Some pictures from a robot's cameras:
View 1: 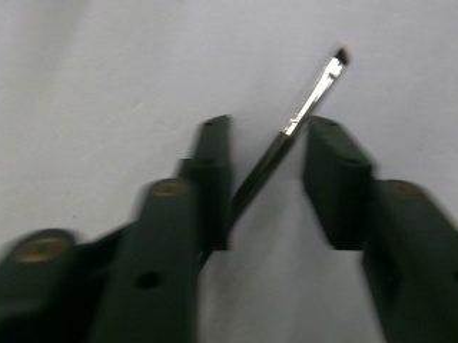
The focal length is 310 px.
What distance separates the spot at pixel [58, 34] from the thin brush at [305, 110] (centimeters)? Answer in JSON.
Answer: {"result_cm": 8.7}
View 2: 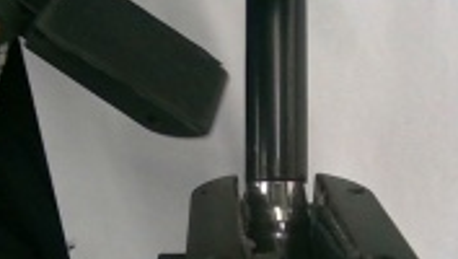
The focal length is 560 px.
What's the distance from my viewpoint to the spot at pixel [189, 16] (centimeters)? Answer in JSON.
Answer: {"result_cm": 21.8}
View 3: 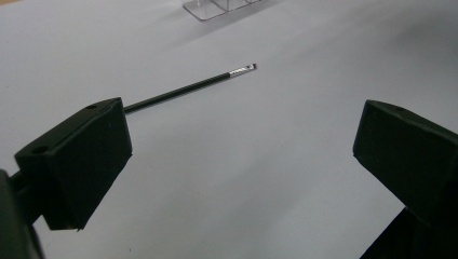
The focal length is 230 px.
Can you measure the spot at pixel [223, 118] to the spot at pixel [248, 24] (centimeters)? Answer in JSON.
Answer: {"result_cm": 16.4}
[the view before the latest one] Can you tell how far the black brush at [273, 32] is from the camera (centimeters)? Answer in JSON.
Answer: {"result_cm": 9.2}
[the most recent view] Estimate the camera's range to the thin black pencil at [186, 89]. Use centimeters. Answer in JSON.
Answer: {"result_cm": 23.8}
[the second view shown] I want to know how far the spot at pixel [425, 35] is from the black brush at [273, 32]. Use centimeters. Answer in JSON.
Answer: {"result_cm": 11.4}
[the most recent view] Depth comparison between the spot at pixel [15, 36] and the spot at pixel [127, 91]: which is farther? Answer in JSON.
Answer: {"result": "spot at pixel [15, 36]"}
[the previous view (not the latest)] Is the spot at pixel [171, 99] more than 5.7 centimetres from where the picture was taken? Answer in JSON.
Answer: {"result": true}
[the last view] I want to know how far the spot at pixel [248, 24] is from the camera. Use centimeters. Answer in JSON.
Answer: {"result_cm": 31.3}
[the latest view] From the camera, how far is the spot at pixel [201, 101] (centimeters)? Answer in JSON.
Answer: {"result_cm": 23.0}
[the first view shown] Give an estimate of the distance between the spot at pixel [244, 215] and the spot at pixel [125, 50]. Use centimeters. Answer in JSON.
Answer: {"result_cm": 6.9}
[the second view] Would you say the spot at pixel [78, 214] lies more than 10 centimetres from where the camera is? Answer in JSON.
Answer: {"result": true}
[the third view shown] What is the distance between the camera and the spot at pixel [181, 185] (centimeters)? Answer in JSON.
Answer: {"result_cm": 17.9}
